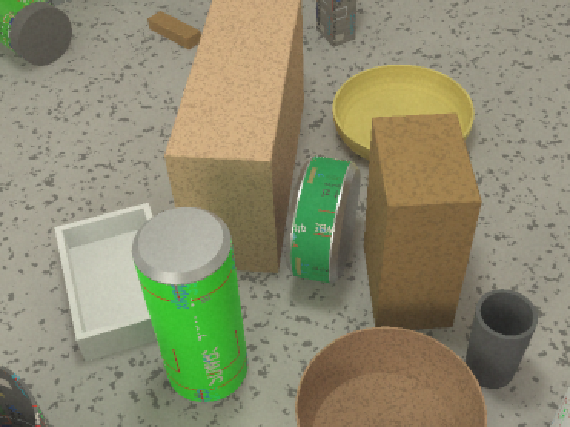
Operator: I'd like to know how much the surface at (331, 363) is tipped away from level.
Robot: 81 deg
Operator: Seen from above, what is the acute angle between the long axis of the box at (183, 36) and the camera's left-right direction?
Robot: 40 deg
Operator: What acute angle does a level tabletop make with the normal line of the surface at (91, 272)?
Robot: 90 deg
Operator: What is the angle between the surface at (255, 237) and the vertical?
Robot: 0 deg
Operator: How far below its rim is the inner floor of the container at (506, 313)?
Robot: 2.3 in
